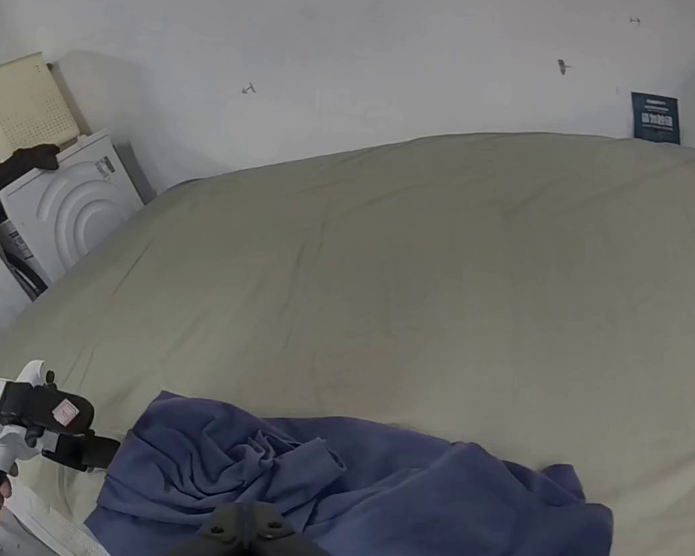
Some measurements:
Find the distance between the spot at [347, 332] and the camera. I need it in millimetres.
roughly 435 millimetres
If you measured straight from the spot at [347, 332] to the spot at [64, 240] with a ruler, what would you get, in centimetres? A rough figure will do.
roughly 113 centimetres
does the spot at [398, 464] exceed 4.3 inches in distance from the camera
yes
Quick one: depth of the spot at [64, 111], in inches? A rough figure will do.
roughly 48 inches
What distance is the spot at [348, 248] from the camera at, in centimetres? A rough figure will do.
roughly 60 centimetres
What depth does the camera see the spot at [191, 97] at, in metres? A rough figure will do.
roughly 1.22 metres
